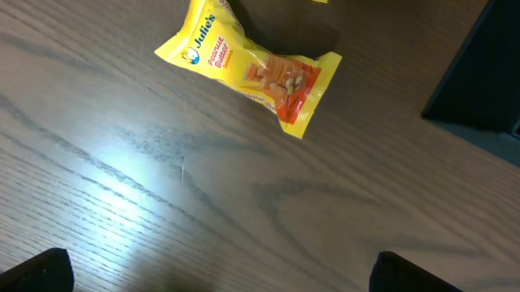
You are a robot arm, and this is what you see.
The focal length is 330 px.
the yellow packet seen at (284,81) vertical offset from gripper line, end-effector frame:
18 mm up
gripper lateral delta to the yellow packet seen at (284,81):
45 mm to the right
